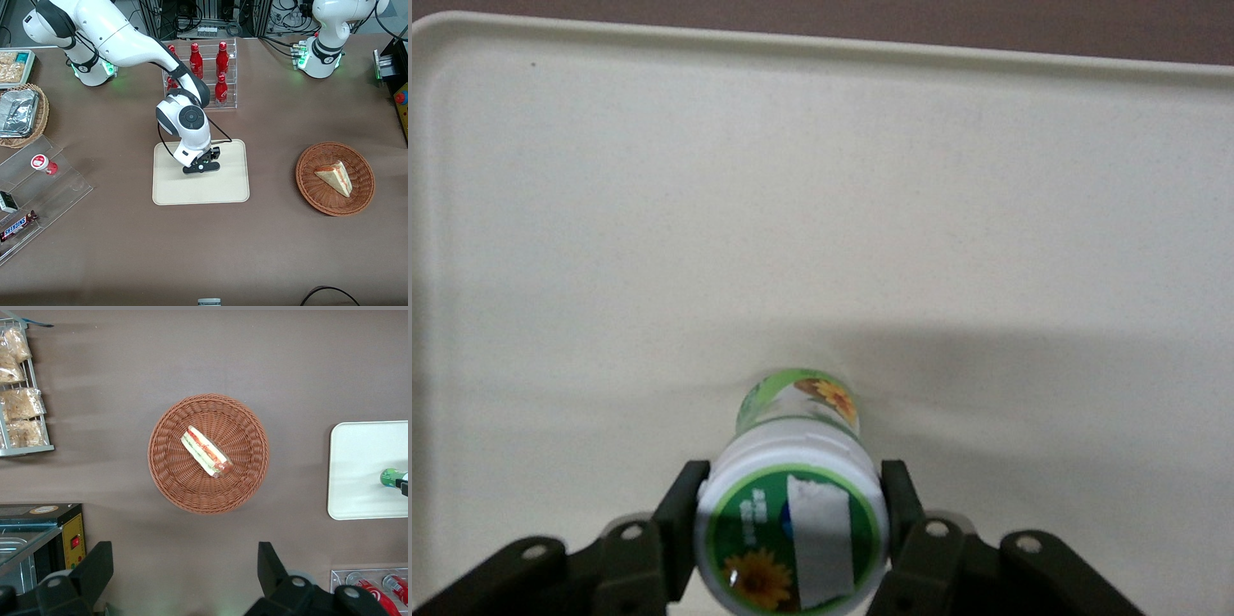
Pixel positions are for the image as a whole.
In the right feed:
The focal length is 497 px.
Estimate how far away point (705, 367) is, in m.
0.211
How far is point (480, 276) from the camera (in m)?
0.209
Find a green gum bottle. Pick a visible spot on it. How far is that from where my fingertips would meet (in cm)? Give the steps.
Where the fingertips would meet: at (798, 478), depth ≈ 15.5 cm
Green gum bottle: at (794, 514), depth ≈ 12.9 cm
Ahead = object depth − fingertip depth = 12.9 − 15.5 = -2.6 cm
Right of the fingertips ≈ 0.1 cm
Down from the fingertips ≈ 0.1 cm
Total distance = √(ahead² + right² + down²) = √((-2.6)² + 0.1² + 0.1²) = 2.6 cm
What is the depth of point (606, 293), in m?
0.209
